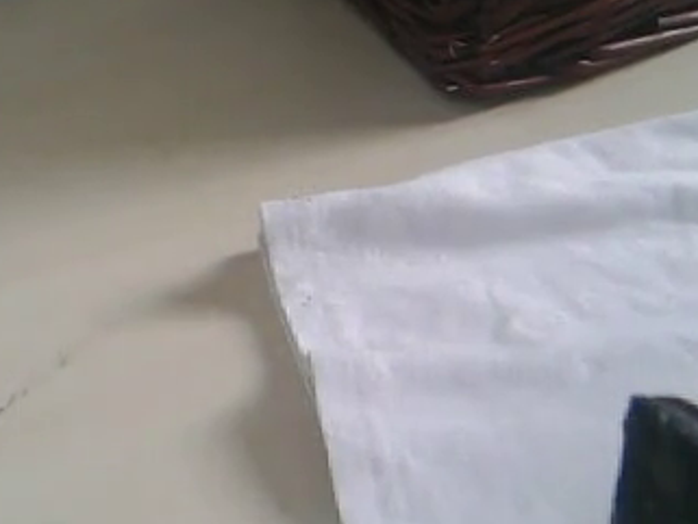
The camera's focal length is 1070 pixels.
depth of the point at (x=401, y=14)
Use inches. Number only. 19.7
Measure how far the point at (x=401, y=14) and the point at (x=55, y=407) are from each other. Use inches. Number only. 9.8
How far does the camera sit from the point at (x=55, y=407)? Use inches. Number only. 14.2
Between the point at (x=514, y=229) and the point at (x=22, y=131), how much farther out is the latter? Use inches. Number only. 4.0
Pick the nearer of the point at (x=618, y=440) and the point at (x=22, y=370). point at (x=618, y=440)
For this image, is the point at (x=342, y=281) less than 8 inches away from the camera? no
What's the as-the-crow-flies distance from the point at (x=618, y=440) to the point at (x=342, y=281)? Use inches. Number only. 4.5
